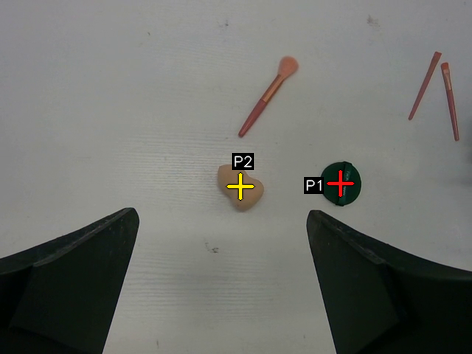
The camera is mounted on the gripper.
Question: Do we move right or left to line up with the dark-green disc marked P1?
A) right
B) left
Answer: A

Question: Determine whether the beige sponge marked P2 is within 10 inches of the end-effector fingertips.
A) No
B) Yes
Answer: B

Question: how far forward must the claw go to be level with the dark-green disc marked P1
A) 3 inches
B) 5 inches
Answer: B

